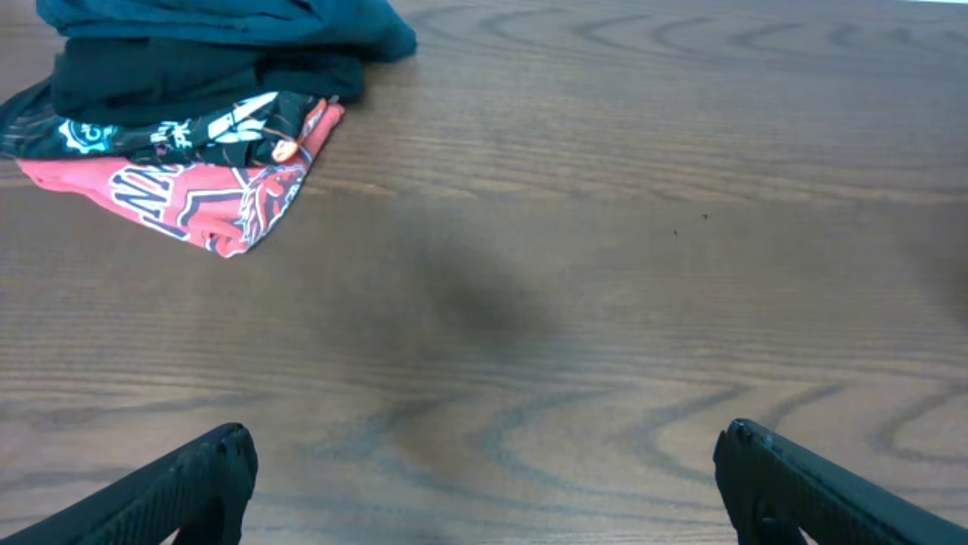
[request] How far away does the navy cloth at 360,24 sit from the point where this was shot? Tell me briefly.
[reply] Roughly 0.399 m from the viewpoint.
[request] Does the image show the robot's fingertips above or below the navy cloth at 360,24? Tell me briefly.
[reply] The robot's fingertips appear below the navy cloth at 360,24 in the image.
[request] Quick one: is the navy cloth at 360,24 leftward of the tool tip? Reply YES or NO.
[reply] YES
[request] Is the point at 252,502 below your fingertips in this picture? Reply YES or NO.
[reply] YES.
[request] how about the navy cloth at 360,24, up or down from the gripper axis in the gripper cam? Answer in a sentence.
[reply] That's a move up.
